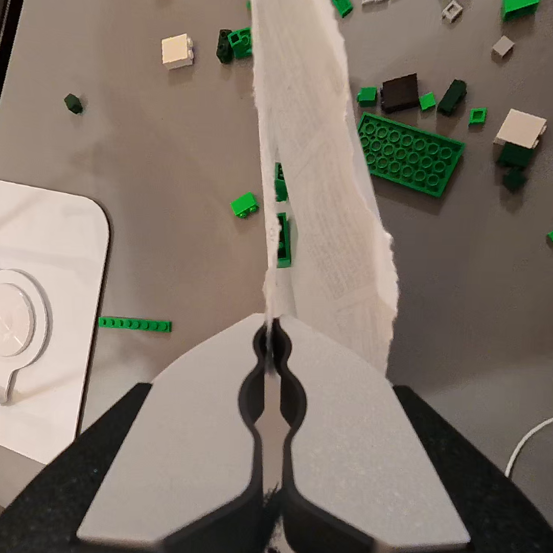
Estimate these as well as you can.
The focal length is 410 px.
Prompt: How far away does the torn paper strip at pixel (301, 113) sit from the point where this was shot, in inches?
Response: About 5.2 in.

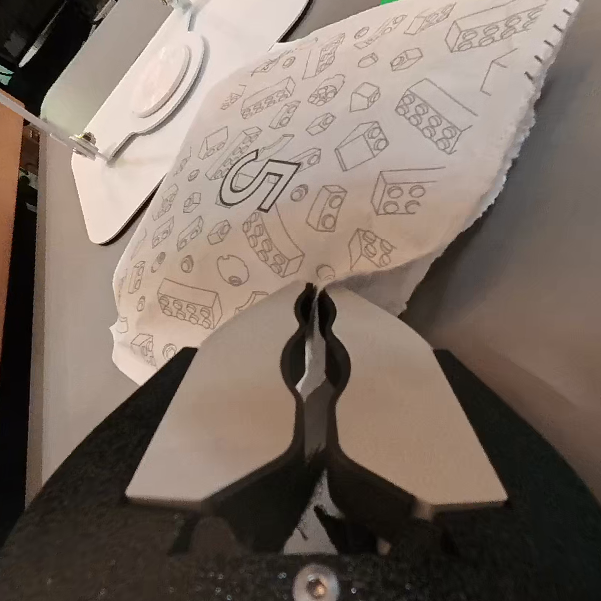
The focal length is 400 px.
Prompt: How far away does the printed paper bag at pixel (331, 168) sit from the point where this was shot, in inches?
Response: About 5.4 in.

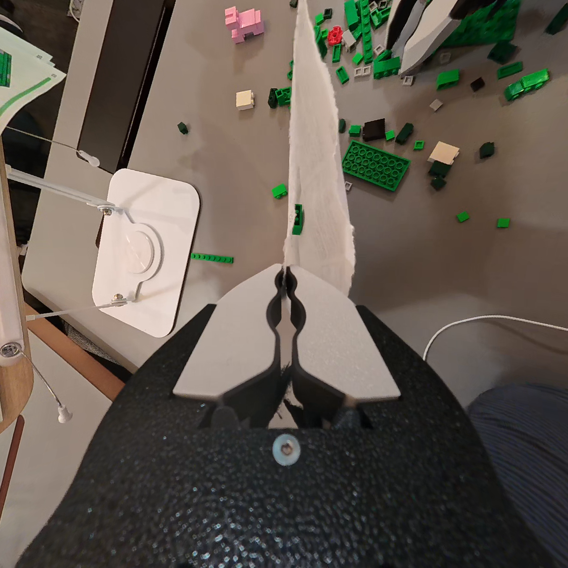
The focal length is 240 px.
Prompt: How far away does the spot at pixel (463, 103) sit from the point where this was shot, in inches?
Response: About 8.9 in.

